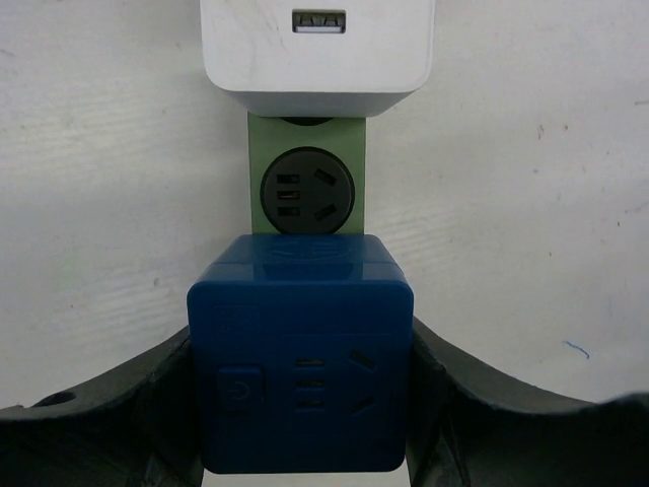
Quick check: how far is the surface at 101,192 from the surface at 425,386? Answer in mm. Approximately 152 millimetres.
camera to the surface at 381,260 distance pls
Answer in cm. Estimated at 11.9 centimetres.
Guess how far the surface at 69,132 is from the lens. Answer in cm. 16.0 centimetres from the camera.
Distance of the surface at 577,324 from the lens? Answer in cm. It's roughly 23.5 centimetres from the lens.
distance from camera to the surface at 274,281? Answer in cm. Maybe 9.9 centimetres.
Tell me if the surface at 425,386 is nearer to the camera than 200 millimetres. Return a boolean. True
